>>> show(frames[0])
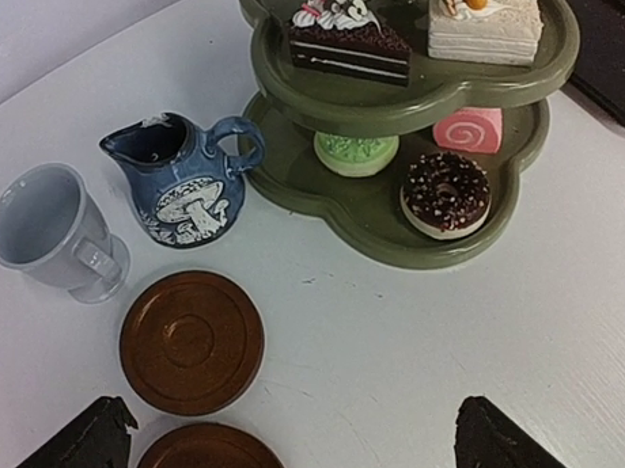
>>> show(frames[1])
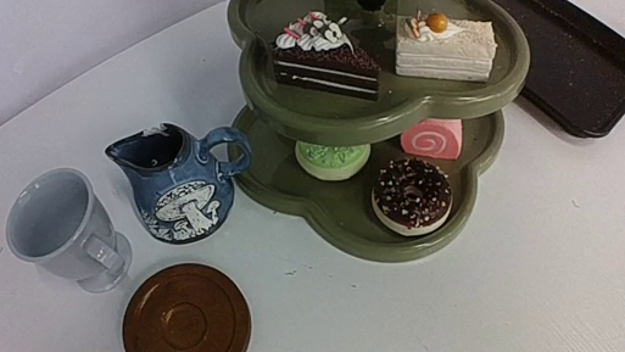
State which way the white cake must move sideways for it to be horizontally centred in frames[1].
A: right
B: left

B

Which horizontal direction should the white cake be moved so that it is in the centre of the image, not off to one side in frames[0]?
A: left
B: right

A

